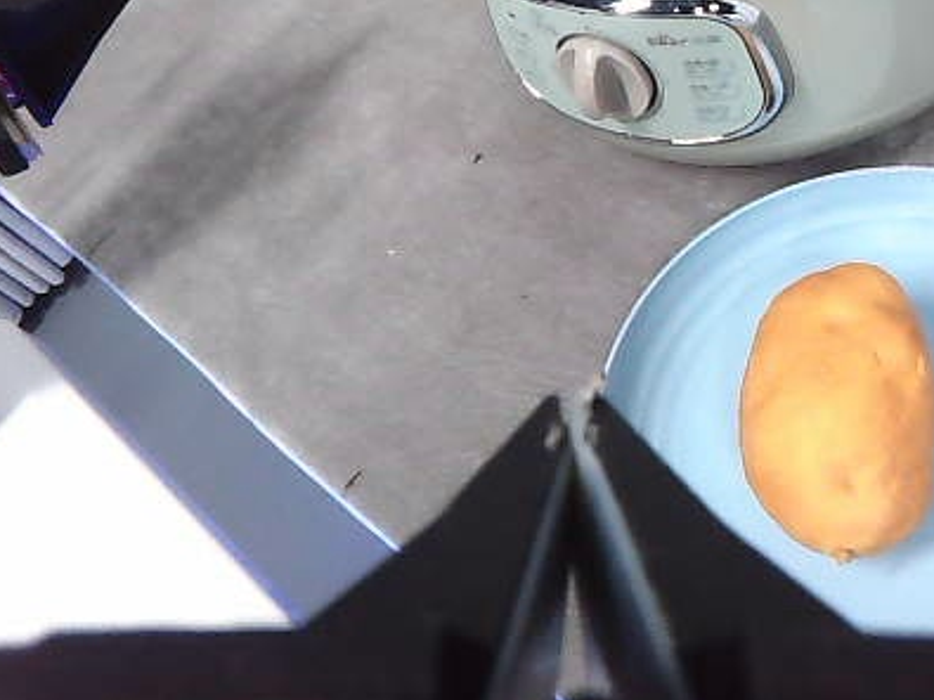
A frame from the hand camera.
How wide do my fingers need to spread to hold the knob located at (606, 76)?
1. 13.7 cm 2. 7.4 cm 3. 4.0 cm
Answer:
3. 4.0 cm
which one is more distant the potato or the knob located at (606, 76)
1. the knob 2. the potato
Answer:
1. the knob
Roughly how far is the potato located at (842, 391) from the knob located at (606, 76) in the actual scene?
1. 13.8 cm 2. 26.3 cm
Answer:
1. 13.8 cm
